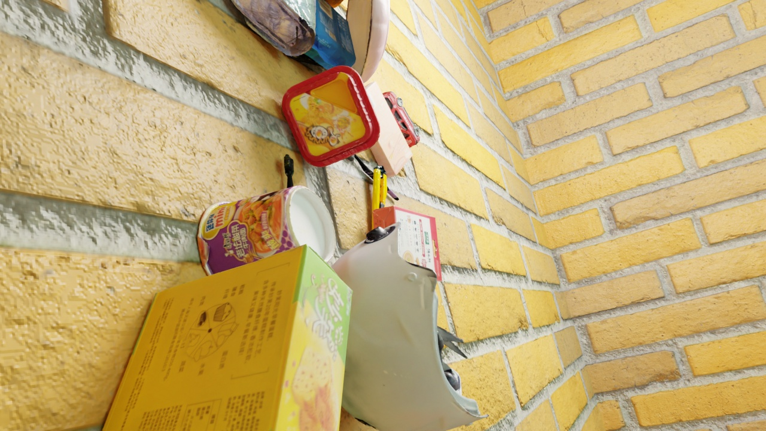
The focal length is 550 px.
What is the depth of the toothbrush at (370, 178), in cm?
93.3
